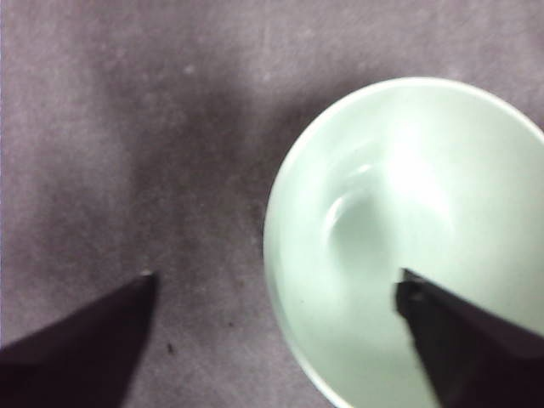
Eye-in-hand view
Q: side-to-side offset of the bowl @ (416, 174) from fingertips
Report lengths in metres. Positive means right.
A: +0.074
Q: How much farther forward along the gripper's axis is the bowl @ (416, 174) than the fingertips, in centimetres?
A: 8.4
